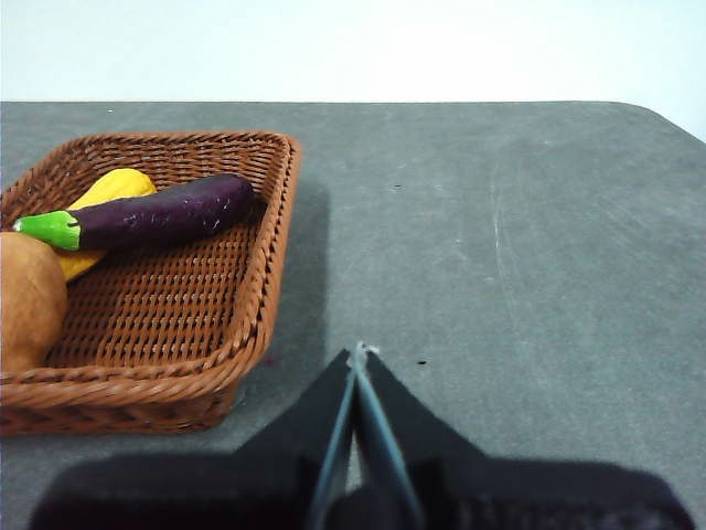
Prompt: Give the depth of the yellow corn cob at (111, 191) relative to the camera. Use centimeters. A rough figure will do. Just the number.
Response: 34

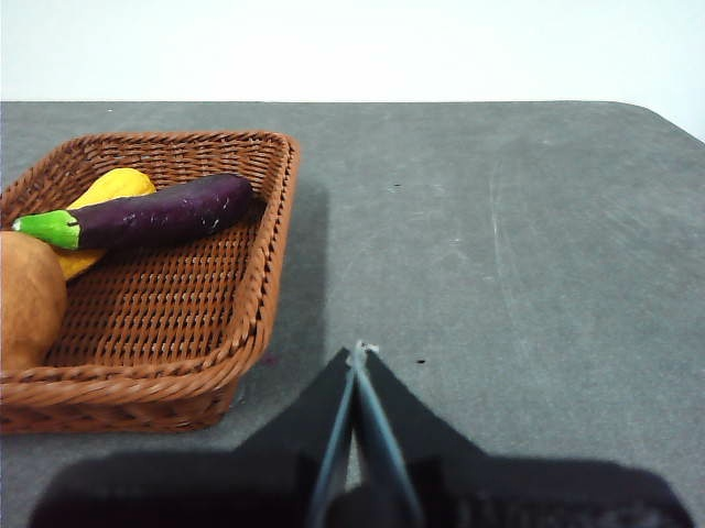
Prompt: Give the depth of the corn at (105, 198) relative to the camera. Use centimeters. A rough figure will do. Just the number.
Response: 33

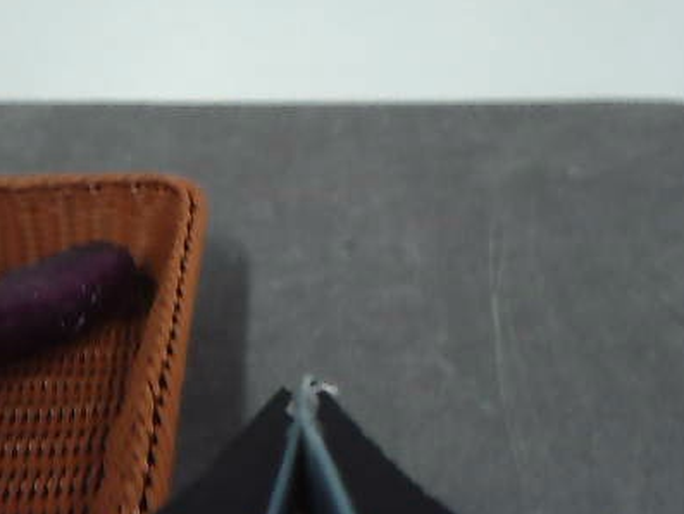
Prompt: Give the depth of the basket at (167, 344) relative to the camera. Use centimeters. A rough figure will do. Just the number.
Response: 31

